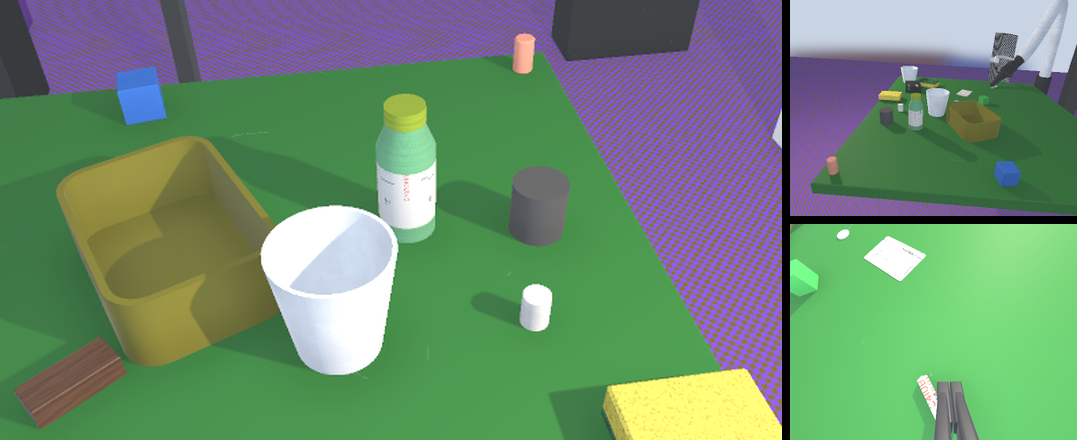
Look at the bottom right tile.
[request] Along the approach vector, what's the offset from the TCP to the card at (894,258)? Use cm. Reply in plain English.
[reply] Ignoring sideways offset, the card at (894,258) is ahead of the fingertips along the gripper's pointing direction by 14.4 centimetres.
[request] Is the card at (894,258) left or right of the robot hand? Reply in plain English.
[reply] For alignment with the card at (894,258), the direction of travel is left.
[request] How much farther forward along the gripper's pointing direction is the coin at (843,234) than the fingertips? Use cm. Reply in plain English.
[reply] Looking down the gripper's axis, the fingertips are behind the coin at (843,234) by 21.2 centimetres.
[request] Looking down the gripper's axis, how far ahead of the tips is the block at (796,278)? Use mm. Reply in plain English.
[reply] Along where the gripper points, the separation between its tips and the block at (796,278) is 111 millimetres.
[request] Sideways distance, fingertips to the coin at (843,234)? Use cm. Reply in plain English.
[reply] The TCP must translate sideways to align with the coin at (843,234), by 17.3 centimetres left.
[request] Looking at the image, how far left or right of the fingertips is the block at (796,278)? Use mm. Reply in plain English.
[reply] The sideways correction needed to align the end effector with the block at (796,278) is 194 millimetres left.
